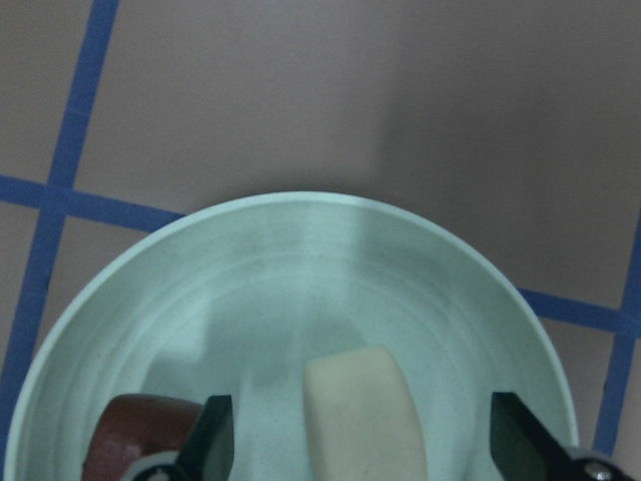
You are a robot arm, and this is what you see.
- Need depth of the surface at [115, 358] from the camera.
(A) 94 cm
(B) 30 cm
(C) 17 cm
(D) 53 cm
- C
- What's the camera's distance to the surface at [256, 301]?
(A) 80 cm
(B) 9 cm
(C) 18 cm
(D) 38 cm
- C
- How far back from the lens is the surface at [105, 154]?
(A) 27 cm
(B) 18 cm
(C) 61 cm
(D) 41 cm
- B
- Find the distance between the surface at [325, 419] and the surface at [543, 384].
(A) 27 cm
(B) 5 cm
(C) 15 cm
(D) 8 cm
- D
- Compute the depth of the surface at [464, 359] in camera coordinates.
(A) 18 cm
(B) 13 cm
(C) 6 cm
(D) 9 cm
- A
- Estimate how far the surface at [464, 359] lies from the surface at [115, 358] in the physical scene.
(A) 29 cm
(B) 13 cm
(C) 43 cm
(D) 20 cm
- B
